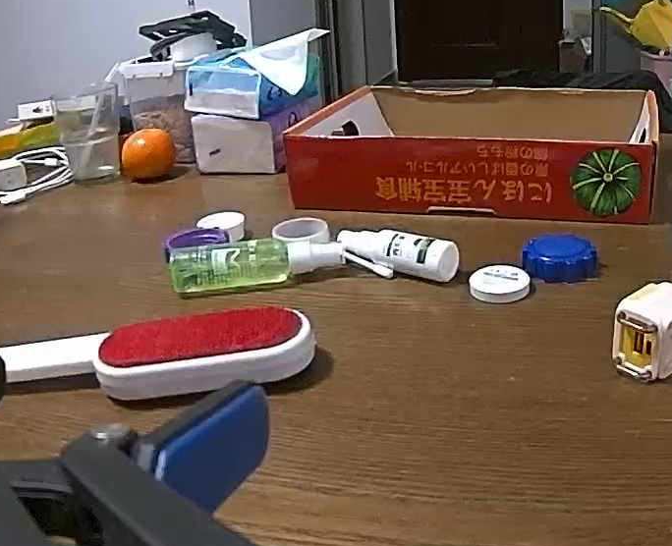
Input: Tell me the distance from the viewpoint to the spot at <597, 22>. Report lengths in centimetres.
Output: 305.7
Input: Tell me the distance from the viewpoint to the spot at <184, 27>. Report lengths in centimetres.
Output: 84.0
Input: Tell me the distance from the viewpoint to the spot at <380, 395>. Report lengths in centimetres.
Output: 39.9
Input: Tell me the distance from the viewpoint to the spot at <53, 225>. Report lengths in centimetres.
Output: 72.7
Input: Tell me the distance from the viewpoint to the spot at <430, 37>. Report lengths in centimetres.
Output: 494.6
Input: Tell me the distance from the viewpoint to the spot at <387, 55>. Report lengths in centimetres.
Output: 494.8
